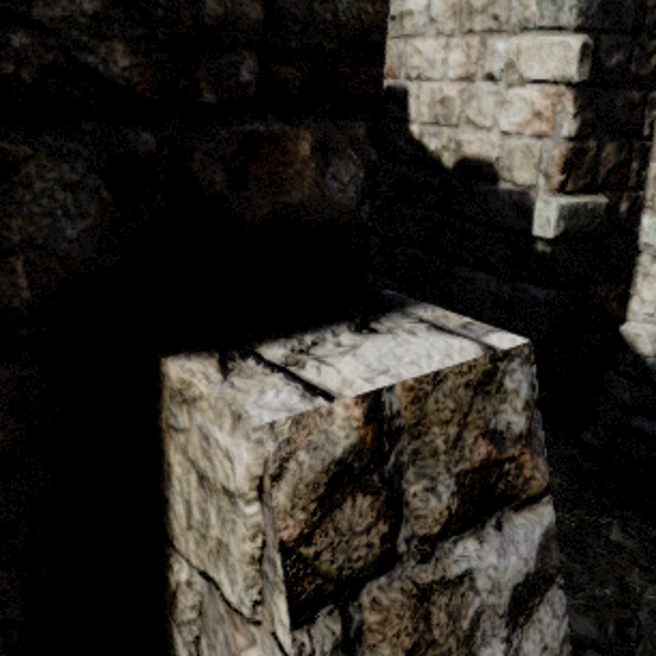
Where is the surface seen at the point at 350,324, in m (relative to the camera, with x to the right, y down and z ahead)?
(0.05, -0.02, 1.73)

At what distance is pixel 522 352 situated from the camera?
5.57ft

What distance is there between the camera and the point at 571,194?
5.67m

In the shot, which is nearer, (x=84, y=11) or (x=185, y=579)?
(x=84, y=11)

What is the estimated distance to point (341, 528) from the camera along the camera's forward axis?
138 cm

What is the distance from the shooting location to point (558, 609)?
1810 millimetres

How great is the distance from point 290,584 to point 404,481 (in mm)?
312

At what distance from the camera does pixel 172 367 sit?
145cm

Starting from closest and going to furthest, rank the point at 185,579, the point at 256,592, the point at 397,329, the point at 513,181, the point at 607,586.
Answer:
1. the point at 256,592
2. the point at 185,579
3. the point at 397,329
4. the point at 607,586
5. the point at 513,181

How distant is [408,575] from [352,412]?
36 centimetres

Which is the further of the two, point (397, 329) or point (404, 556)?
point (397, 329)

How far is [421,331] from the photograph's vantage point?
1.72m

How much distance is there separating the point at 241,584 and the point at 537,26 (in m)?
5.18

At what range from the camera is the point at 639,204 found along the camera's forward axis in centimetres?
622

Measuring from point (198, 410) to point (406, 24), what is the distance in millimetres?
6131

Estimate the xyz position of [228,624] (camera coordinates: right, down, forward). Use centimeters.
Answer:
(-21, 58, 148)

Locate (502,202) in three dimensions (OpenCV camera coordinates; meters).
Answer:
(1.46, -1.11, 5.96)

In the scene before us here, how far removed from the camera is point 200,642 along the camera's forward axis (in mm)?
1582

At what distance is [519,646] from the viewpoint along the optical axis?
1721mm

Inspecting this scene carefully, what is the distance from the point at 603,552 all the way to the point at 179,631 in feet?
10.9

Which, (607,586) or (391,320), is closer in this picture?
(391,320)

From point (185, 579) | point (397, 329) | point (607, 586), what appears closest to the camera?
point (185, 579)

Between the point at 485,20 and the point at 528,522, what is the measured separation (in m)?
5.17
